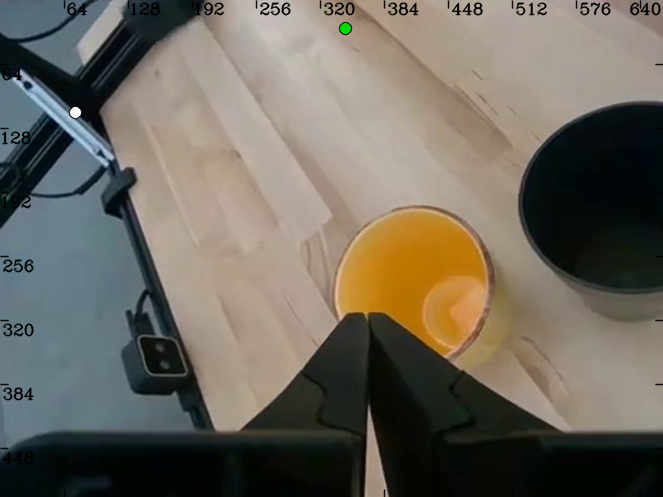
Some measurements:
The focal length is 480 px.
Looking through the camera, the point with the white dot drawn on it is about six hundred fifty-five millimetres away.
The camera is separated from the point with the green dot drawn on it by four hundred sixty-six millimetres.
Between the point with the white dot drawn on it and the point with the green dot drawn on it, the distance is four hundred fifteen millimetres.
